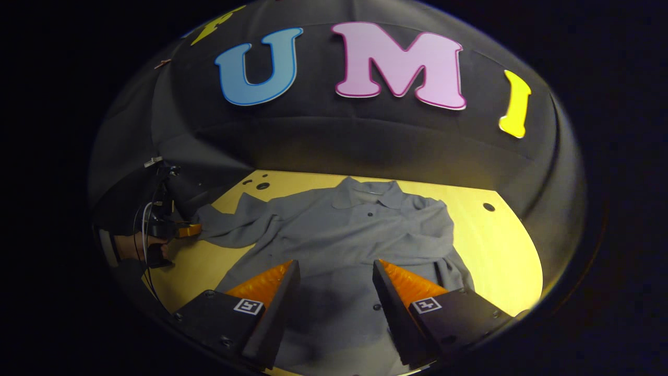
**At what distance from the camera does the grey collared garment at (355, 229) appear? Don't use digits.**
thirty-seven centimetres

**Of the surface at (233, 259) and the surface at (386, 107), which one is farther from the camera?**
the surface at (386, 107)

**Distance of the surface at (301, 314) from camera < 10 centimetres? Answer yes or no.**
no

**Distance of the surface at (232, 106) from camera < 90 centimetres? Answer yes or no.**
yes

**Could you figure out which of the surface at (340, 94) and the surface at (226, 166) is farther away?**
the surface at (226, 166)

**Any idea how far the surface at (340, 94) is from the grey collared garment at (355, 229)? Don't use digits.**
thirty-nine centimetres

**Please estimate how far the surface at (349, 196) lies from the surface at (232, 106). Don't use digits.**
fifty-three centimetres

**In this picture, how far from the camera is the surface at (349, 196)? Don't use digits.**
fifty centimetres

